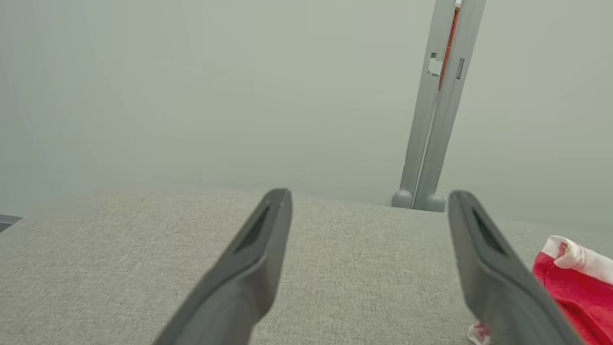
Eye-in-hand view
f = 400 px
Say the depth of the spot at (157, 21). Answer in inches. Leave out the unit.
26.8
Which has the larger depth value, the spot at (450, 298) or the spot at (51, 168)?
spot at (51, 168)
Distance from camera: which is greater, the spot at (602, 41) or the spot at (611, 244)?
spot at (602, 41)
